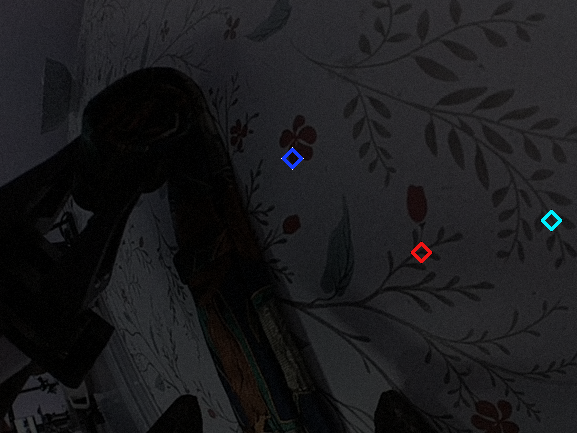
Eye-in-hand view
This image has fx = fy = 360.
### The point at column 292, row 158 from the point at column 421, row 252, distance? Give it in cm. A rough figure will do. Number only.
6

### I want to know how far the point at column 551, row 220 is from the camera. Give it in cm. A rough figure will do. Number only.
6

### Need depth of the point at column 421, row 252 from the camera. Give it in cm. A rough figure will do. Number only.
9

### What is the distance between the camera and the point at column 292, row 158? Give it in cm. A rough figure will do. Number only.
12

